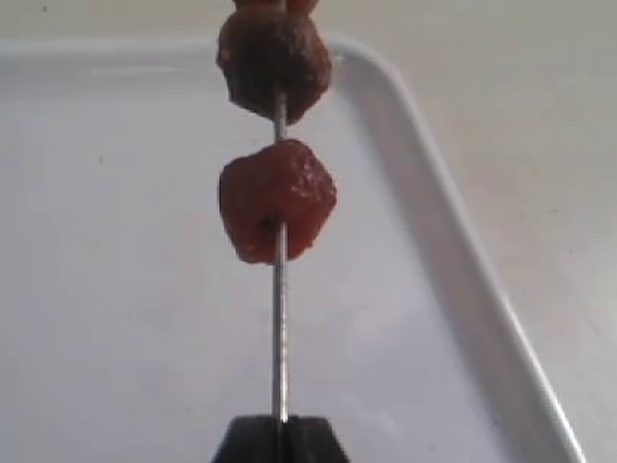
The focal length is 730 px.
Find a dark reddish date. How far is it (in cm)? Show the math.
Position in the image: (275, 186)
Endpoints: (258, 152), (299, 254)
Apparent span = sqrt((299 - 258)^2 + (254 - 152)^2) = 110 px
Real span: about 2.0 cm
Distance from the camera = focal length * real span / apparent span = 730 * 2.0 / 110 = 13.3 cm
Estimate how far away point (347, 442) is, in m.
0.21
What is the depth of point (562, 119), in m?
0.30
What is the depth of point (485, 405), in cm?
23.0
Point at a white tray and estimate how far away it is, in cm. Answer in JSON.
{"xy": [40, 322], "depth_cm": 19.8}
